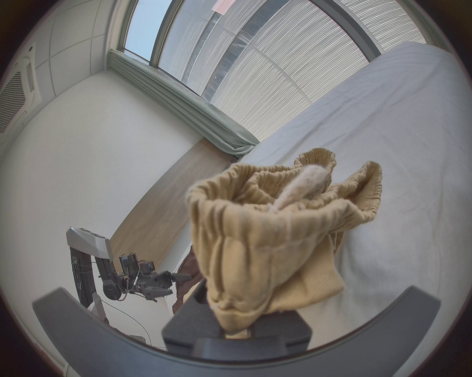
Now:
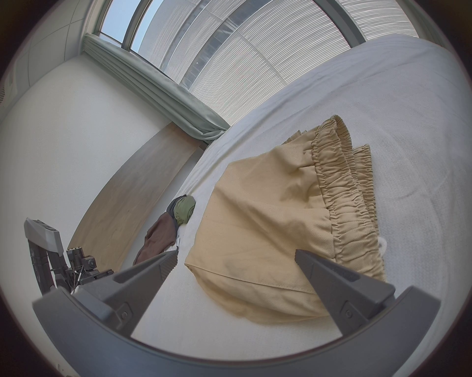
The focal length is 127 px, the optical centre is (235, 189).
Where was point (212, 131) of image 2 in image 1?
[243, 146]
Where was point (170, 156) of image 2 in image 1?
[205, 169]
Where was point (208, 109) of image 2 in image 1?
[238, 126]
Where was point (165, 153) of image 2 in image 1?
[199, 167]
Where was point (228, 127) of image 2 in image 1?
[258, 142]
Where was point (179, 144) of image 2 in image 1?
[212, 158]
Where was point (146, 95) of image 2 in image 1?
[178, 112]
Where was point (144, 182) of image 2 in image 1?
[181, 194]
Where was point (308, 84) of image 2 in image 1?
[337, 106]
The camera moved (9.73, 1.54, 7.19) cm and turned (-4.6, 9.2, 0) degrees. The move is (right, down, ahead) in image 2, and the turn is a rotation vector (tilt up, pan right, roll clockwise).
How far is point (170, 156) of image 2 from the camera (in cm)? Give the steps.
Match in image 1: (205, 169)
Lens distortion: too large to triangulate
Estimated depth: about 105.0 cm
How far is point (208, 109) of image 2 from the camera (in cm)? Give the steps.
Match in image 1: (238, 126)
Lens distortion: too large to triangulate
Estimated depth: about 106.2 cm
